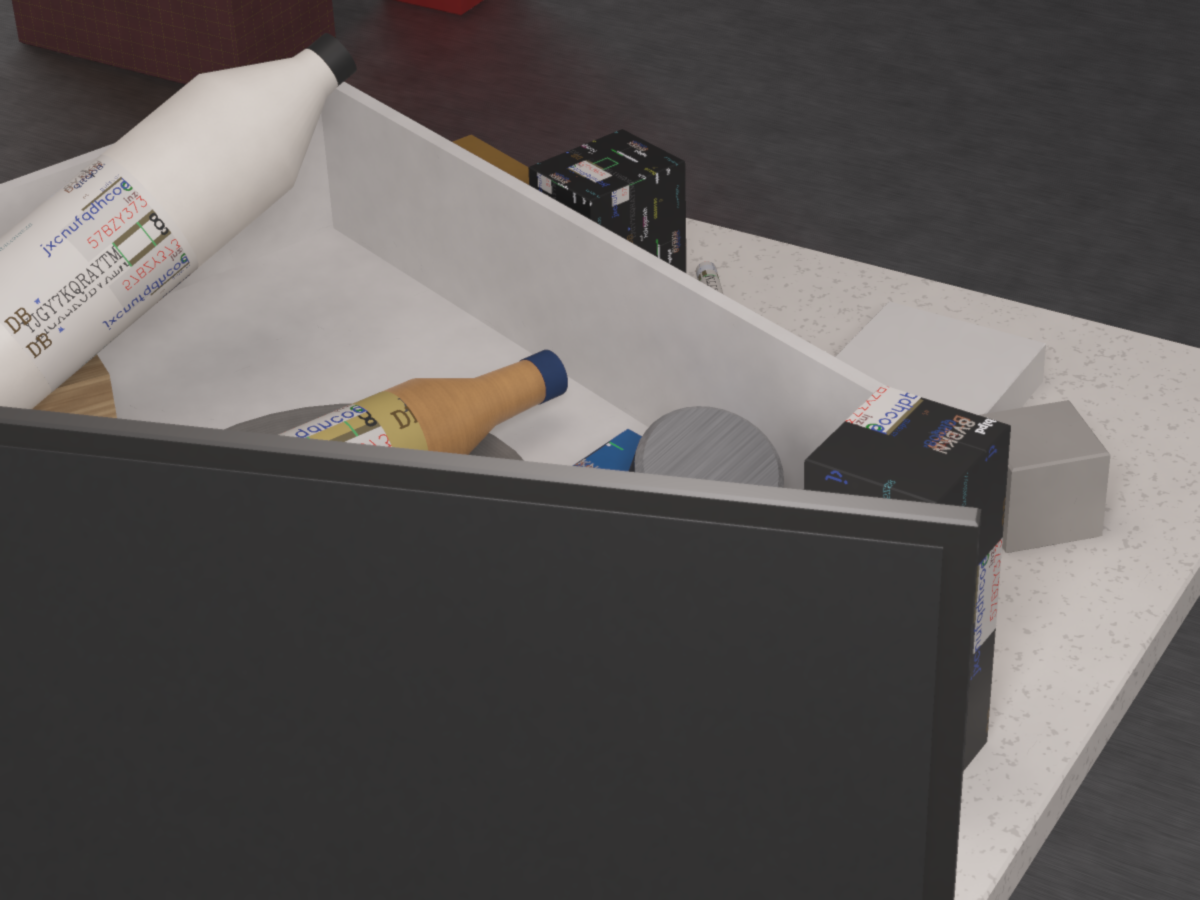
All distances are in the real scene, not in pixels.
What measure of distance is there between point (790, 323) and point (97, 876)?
2.935ft

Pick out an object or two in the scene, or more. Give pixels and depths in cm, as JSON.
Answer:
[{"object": "block", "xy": [1052, 477], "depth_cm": 138.0}]

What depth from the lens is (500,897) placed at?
0.769 metres

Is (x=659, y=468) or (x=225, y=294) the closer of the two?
(x=659, y=468)

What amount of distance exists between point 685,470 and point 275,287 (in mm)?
438

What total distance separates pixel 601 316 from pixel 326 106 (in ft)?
0.977

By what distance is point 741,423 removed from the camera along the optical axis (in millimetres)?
1376

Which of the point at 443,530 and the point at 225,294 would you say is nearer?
the point at 443,530

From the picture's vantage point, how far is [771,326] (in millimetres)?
1389

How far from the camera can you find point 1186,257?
9.968 ft

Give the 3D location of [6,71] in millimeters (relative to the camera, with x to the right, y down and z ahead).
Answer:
(-872, -556, 3596)

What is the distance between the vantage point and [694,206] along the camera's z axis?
318.8 cm

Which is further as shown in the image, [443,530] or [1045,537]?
[1045,537]

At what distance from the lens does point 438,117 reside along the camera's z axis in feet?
11.241

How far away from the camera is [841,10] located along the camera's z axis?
12.080ft

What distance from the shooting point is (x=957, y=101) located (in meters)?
3.416

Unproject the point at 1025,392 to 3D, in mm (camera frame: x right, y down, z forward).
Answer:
(265, -36, 1526)

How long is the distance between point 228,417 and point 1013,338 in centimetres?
49.7
